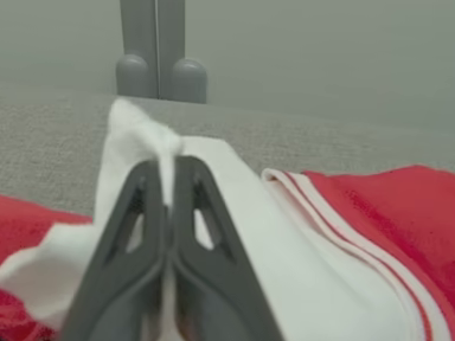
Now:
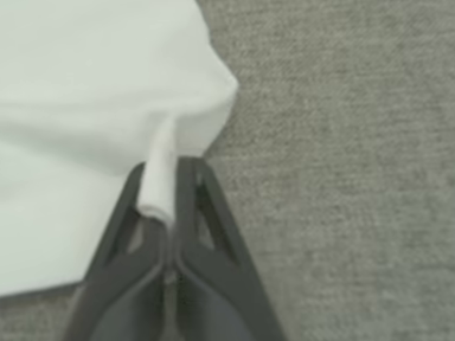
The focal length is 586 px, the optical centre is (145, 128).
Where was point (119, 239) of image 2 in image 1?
on the gripper
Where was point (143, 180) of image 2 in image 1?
moved
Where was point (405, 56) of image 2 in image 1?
out of view
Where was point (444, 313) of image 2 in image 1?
out of view
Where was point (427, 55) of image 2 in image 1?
out of view
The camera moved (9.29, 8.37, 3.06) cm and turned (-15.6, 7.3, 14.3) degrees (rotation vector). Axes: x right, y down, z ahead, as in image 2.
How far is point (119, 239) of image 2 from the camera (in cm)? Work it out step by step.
Match in image 1: it moves with the camera, so can't triangulate
Depth by eye ≈ 8.5 cm
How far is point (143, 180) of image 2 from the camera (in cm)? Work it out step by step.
Match in image 1: it moved, so can't triangulate
Depth by eye ≈ 9.5 cm
